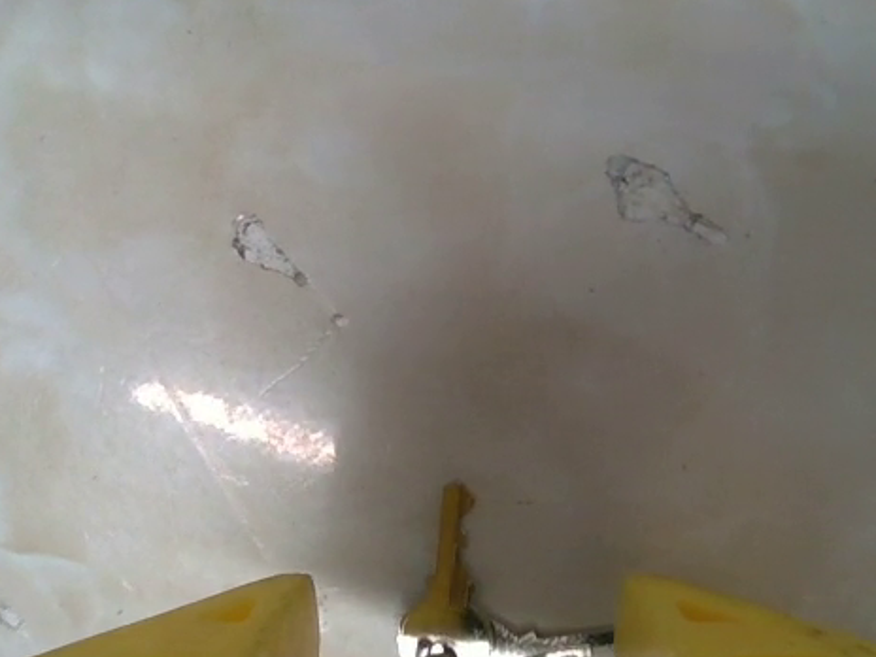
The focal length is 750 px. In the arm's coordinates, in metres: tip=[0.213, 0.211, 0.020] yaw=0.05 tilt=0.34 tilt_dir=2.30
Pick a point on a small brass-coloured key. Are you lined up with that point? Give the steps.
Small brass-coloured key: pixel (452, 550)
Spot straight below the gripper: (486, 562)
Offset right in the picture ≈ -0.005 m
Offset up in the picture ≈ 0.002 m
Picture right, in the arm's axes = (cos(yaw), sin(yaw)) = (cos(0.05), sin(0.05)) = (0.999, 0.050)
Picture up, in the arm's axes = (-sin(yaw), cos(yaw)) = (-0.050, 0.999)
Move = offset right × picture right + offset up × picture up = -0.005 × (0.999, 0.050) + 0.002 × (-0.050, 0.999) = (-0.005, 0.002) m
Goal = tip + move = (0.213, 0.211) + (-0.005, 0.002) = (0.208, 0.213) m
Distance to move = √((-0.005)² + 0.002²) = 0.005 m
Lined up (within 0.02 m)? 0.005 < 0.02, so yes
